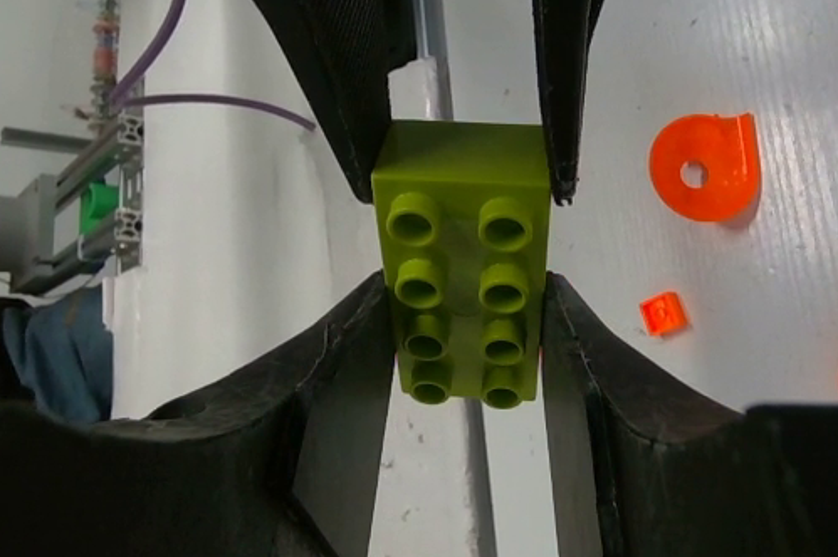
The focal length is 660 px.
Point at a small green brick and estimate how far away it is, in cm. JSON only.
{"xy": [462, 190], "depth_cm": 11.3}
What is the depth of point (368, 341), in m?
0.11
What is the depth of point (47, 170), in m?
1.88
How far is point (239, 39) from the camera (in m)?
0.66
